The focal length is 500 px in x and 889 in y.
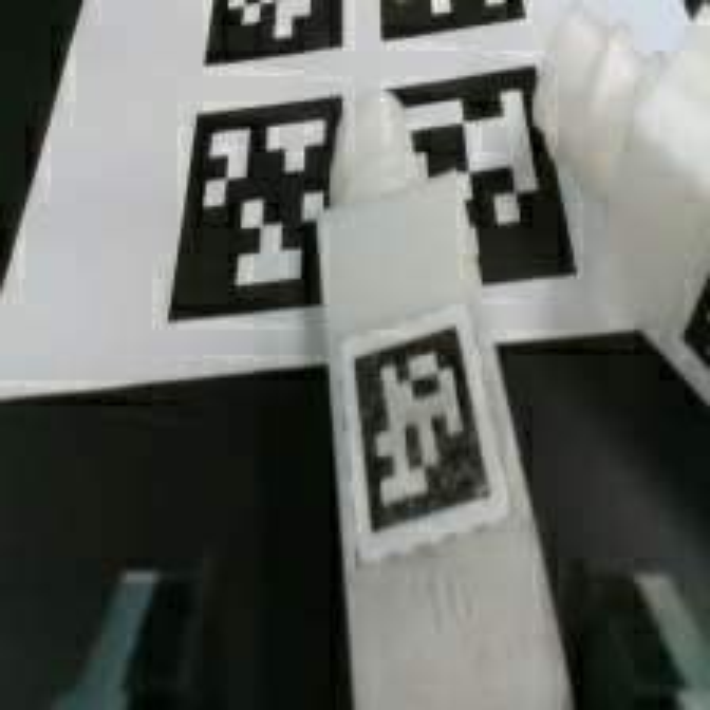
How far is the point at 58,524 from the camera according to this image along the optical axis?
4.70 inches

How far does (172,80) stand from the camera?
0.565 feet

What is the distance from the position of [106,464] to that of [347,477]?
7.3cm

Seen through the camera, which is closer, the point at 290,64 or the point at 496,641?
the point at 496,641

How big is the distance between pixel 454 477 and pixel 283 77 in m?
0.115

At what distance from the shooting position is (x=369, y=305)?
0.312 feet

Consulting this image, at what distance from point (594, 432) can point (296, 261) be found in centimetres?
8.0

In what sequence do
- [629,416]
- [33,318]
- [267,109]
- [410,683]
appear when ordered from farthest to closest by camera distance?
[267,109] → [33,318] → [629,416] → [410,683]

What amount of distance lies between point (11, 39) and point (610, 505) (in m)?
0.222

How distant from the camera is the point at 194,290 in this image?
140 millimetres

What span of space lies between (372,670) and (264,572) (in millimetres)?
45

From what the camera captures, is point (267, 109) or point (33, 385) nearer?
point (33, 385)

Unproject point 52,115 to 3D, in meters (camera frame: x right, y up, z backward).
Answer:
(-0.105, 0.045, -0.172)

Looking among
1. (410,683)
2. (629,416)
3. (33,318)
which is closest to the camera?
(410,683)

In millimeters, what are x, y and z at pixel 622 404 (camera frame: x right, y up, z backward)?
(62, -7, -118)

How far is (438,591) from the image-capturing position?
0.249ft

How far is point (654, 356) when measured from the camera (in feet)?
0.398

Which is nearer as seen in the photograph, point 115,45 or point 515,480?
point 515,480

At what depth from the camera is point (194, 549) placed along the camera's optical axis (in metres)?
0.115

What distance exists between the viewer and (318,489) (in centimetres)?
11.7

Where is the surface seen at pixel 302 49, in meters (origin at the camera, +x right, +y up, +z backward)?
(-0.020, 0.058, -0.172)

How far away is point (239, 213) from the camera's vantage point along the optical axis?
149 millimetres

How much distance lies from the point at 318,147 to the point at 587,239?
0.259 ft
